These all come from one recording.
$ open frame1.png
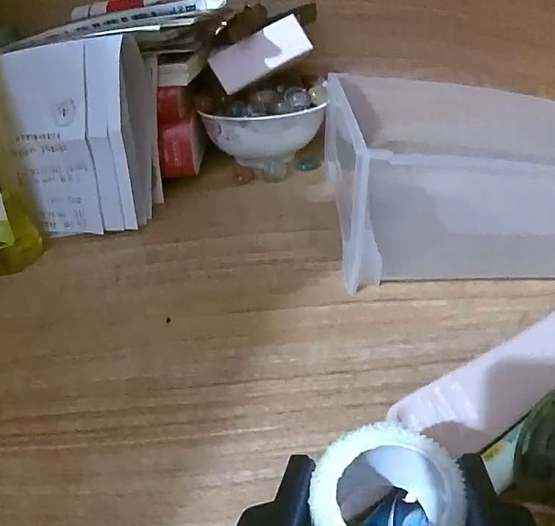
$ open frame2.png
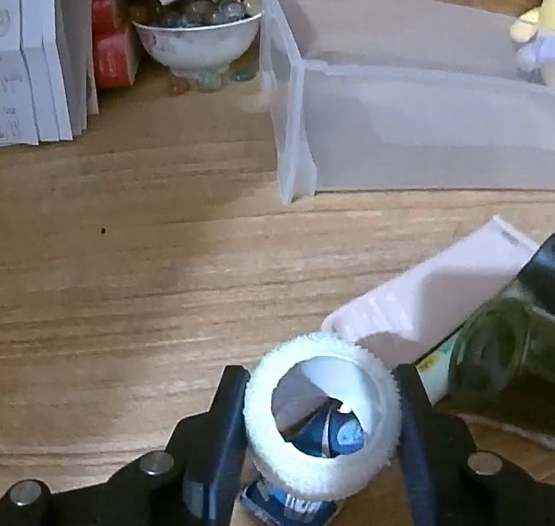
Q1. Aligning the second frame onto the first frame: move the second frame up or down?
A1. down

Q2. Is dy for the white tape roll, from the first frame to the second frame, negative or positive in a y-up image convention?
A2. positive

